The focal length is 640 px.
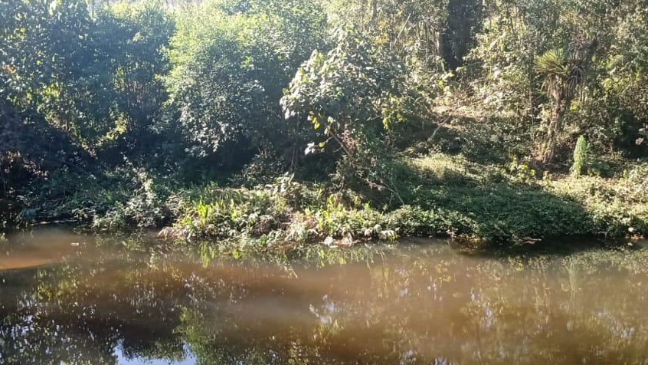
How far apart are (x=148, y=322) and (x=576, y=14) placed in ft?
37.9

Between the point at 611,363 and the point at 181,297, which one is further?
the point at 181,297

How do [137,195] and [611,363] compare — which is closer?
[611,363]

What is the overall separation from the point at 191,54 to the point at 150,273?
6.02 metres

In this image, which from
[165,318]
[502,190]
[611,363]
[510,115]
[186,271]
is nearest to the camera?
[611,363]

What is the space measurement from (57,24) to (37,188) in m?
3.78

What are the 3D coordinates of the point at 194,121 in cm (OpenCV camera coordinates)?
(-285, -134, 1425)

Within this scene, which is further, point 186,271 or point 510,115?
point 510,115

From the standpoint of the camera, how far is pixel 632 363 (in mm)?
5988

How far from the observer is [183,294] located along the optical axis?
858cm

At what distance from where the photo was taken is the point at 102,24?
51.7 ft

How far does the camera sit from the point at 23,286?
892 centimetres

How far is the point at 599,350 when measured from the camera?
6351mm

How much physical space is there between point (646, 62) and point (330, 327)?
33.4 ft

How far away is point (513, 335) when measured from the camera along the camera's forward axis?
22.5 feet

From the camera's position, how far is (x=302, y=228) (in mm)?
11081

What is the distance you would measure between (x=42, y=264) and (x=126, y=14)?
8.76 metres

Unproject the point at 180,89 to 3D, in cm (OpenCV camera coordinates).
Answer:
(-311, -201, 1404)

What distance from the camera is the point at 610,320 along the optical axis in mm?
7184

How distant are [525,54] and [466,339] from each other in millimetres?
9385

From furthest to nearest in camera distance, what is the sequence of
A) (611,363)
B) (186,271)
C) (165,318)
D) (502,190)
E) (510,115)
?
1. (510,115)
2. (502,190)
3. (186,271)
4. (165,318)
5. (611,363)

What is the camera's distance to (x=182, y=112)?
14228 millimetres

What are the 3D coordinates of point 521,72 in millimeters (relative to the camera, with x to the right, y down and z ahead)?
(4549, -2529, 14642)
